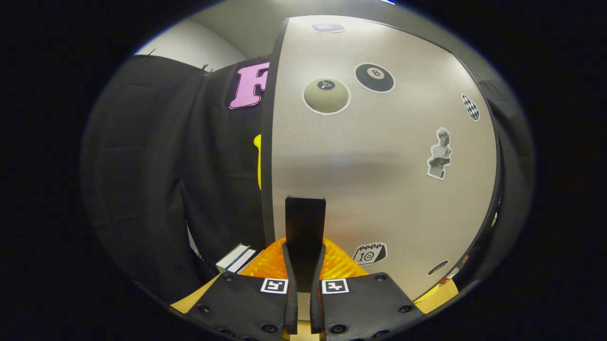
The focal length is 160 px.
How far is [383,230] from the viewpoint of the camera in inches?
5.69

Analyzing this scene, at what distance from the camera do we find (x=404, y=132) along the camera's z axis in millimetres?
129

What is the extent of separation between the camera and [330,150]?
14.1cm

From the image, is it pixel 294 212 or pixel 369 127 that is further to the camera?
pixel 369 127

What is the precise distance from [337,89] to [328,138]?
6.1cm

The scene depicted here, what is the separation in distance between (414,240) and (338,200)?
0.119 meters

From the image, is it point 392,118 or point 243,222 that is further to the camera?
point 243,222

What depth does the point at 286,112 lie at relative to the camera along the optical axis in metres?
0.142

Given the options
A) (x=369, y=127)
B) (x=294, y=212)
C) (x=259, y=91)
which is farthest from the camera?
(x=259, y=91)

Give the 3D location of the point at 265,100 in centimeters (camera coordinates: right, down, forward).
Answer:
(-4.5, -9.3, 14.3)

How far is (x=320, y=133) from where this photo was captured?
0.140 m

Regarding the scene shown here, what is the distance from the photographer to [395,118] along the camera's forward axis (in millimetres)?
128

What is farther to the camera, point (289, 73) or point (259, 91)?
point (259, 91)

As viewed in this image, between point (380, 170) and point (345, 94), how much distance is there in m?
0.094

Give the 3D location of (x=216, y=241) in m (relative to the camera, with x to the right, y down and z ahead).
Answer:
(-0.489, 0.395, 0.655)

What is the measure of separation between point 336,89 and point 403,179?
124mm

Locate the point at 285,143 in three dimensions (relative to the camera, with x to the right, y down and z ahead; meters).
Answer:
(-0.022, -0.036, 0.145)

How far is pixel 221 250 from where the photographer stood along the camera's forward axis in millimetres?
654

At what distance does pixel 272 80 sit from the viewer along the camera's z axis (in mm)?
139

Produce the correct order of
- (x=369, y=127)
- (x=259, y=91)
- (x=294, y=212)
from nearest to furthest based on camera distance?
(x=294, y=212) → (x=369, y=127) → (x=259, y=91)

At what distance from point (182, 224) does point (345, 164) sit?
93.6cm

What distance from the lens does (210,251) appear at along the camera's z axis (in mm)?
664

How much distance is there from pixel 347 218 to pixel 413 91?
18.1 cm
